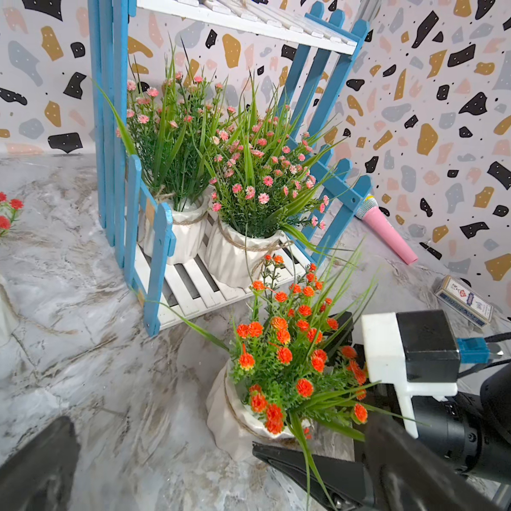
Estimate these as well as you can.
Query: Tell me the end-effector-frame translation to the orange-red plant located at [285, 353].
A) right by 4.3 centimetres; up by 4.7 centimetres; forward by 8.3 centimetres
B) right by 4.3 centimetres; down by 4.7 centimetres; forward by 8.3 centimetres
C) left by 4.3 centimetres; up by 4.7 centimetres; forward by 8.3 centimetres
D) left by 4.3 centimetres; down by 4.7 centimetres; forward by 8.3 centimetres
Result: B)
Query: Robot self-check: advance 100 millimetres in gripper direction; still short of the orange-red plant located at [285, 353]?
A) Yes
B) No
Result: B)
